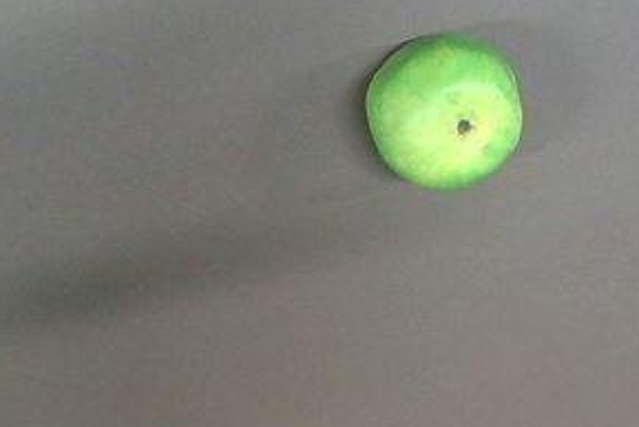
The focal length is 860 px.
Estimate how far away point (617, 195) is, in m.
0.513
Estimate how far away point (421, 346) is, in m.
0.541
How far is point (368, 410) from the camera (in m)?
0.556
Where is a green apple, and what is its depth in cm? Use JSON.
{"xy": [441, 100], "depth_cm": 41.5}
